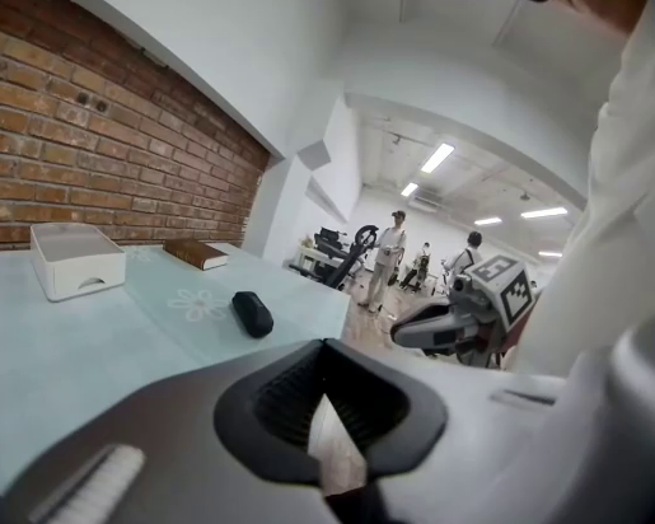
What's the depth of the point at (477, 122) in this frame? Answer in a sentence.
The distance from the camera to the point at (477, 122) is 1.07 m.
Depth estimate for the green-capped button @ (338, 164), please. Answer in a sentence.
I can't answer that: there isn't a green-capped button in the photo.
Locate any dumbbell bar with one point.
I can't tell, because I don't see any dumbbell bar.
Please report the distance between the lens and the point at (420, 148). Tell me briefly.
The camera depth at the point at (420, 148) is 3.43 m.
Based on this photo, what's the distance between the case @ (252, 314) and the point at (411, 87)? Answer in a sentence.
Measured in 3D, the distance from the case @ (252, 314) to the point at (411, 87) is 1.88 m.
